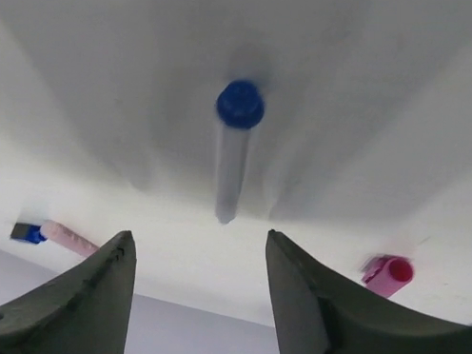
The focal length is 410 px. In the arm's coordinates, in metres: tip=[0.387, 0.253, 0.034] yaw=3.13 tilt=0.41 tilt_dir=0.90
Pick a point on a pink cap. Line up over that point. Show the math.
Pink cap: at (389, 271)
Going straight down, the gripper lands at: (212, 205)
Offset right in the picture: about 0.073 m
Offset up in the picture: about -0.016 m
Picture right, in the arm's axes = (cos(yaw), sin(yaw)) = (cos(3.13), sin(3.13)) = (-1.000, 0.012)
Picture up, in the arm's axes = (-sin(yaw), cos(yaw)) = (-0.012, -1.000)
Move = offset right * picture right + offset up * picture up = 0.073 * (-1.000, 0.012) + (-0.016) * (-0.012, -1.000) = (-0.073, 0.017) m
Goal = tip + move = (0.387, 0.253) + (-0.073, 0.017) = (0.314, 0.270) m
Length of the move = sqrt((-0.073)^2 + 0.017^2) = 0.075 m
Lined up before moving (within 0.02 m)? 0.075 >= 0.02, so no
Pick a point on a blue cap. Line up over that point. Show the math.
Blue cap: at (238, 105)
Going straight down, the gripper lands at: (212, 205)
Offset right in the picture: about 0.006 m
Offset up in the picture: about 0.077 m
Picture right, in the arm's axes = (cos(yaw), sin(yaw)) = (cos(3.13), sin(3.13)) = (-1.000, 0.012)
Picture up, in the arm's axes = (-sin(yaw), cos(yaw)) = (-0.012, -1.000)
Move = offset right * picture right + offset up * picture up = 0.006 * (-1.000, 0.012) + 0.077 * (-0.012, -1.000) = (-0.007, -0.077) m
Goal = tip + move = (0.387, 0.253) + (-0.007, -0.077) = (0.380, 0.176) m
Length of the move = sqrt((-0.007)^2 + (-0.077)^2) = 0.077 m
Lined up before moving (within 0.02 m)? 0.077 >= 0.02, so no
